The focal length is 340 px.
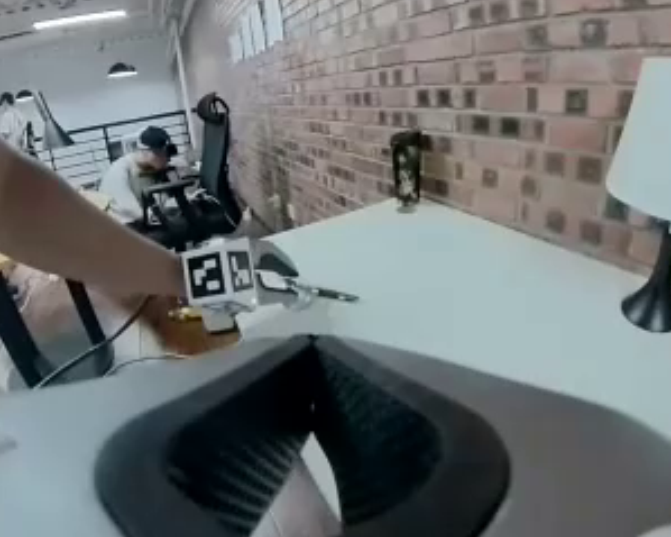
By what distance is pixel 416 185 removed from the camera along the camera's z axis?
0.86 m

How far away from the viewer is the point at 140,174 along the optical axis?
180.2cm

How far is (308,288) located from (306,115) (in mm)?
1110

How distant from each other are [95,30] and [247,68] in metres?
3.19

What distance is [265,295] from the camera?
492mm

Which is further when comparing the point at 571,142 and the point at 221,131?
the point at 221,131

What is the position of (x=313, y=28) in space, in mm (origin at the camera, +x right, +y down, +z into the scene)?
(-79, -923, 1092)

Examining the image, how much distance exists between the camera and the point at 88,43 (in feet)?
10.14

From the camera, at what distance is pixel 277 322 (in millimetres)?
534

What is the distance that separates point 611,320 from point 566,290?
9.0 cm

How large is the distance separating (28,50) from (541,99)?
218.31 inches

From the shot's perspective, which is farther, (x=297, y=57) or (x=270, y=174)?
(x=270, y=174)

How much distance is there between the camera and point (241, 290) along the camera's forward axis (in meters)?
0.40

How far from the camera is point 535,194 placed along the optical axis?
0.63m

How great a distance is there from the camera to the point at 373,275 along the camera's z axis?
630 millimetres

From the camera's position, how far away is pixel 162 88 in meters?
3.66

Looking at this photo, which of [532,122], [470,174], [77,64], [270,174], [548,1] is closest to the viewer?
[548,1]

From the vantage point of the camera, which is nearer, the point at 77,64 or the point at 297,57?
the point at 297,57

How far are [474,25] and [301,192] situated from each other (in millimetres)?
1298

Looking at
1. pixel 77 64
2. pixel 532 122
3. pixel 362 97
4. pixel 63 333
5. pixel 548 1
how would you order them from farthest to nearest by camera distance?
pixel 77 64, pixel 63 333, pixel 362 97, pixel 532 122, pixel 548 1

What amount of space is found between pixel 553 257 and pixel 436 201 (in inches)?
14.43

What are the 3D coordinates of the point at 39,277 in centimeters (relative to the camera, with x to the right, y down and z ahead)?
(-225.6, 20.5, 214.0)

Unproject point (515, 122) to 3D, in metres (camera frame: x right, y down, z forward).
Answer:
(0.369, -0.275, 0.599)
